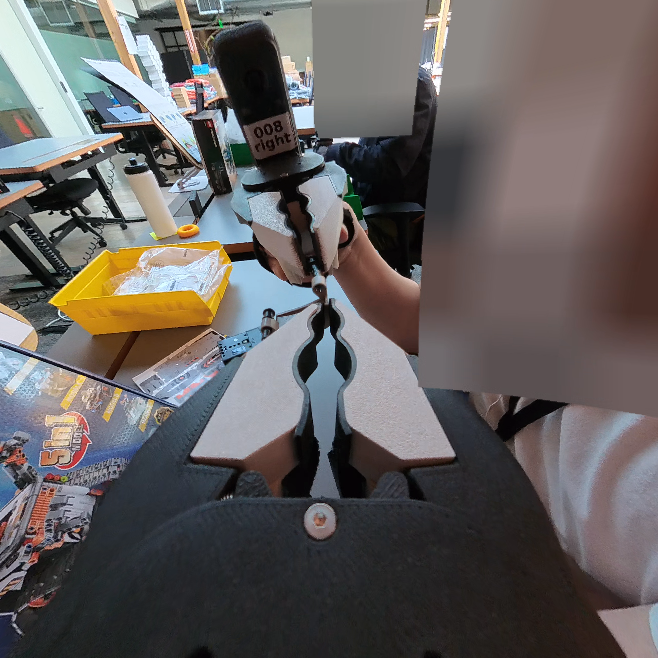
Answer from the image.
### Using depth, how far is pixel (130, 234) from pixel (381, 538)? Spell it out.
three thousand five hundred twenty-three millimetres

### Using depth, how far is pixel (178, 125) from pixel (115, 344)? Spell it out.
one thousand one hundred one millimetres

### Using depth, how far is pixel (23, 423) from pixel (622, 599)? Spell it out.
five hundred ninety-two millimetres

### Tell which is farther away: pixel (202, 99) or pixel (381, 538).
pixel (202, 99)

